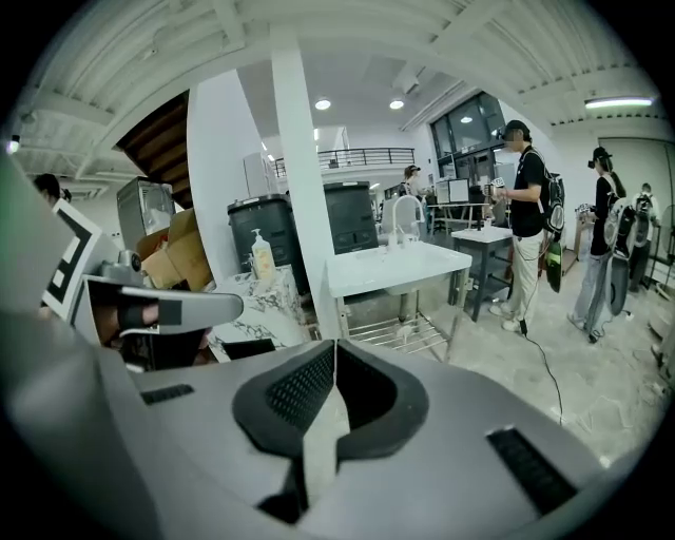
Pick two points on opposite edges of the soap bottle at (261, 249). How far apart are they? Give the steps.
True size: about 31.4 cm
Edges: (257, 229), (267, 280)
Apparent size = sqrt((267 - 257)^2 + (280 - 229)^2) = 52 px
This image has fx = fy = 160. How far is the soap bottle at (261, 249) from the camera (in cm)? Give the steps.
Distance = focal length * true size / apparent size = 160 * 31.4 / 52 = 96.6 cm
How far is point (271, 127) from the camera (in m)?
4.296
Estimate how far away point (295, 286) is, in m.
1.052
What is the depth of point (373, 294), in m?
0.726
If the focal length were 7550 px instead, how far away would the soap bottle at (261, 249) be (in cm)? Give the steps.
Distance = focal length * true size / apparent size = 7550 * 31.4 / 52 = 4559.0 cm
